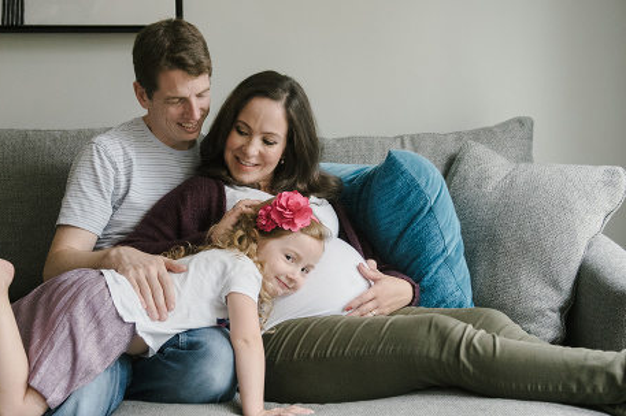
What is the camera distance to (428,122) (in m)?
2.43

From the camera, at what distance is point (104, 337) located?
1.32 meters

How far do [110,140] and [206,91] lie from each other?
27 centimetres

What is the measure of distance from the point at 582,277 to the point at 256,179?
2.62 ft

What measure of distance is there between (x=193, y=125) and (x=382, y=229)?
521mm

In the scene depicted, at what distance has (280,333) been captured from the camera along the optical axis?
1.51 meters

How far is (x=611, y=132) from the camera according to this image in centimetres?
245

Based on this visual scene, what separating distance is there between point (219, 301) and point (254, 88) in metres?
0.56

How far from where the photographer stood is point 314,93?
2.37 metres

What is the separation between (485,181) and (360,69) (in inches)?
28.3

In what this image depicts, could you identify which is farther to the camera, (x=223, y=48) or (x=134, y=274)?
(x=223, y=48)

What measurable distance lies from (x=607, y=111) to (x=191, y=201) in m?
1.52

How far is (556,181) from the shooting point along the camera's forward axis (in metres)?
1.76

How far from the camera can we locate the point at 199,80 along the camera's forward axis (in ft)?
5.44

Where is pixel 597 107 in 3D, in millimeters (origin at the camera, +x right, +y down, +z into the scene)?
(945, -334, 2438)

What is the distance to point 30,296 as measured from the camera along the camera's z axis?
1.44 m

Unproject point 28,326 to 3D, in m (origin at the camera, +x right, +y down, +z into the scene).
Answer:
(-0.56, 0.23, 1.36)

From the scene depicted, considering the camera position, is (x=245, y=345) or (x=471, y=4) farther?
(x=471, y=4)

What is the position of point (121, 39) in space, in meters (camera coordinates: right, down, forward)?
(-0.62, -0.54, 2.27)

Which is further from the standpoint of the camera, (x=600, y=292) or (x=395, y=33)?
(x=395, y=33)

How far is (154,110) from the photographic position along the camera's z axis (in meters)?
1.72
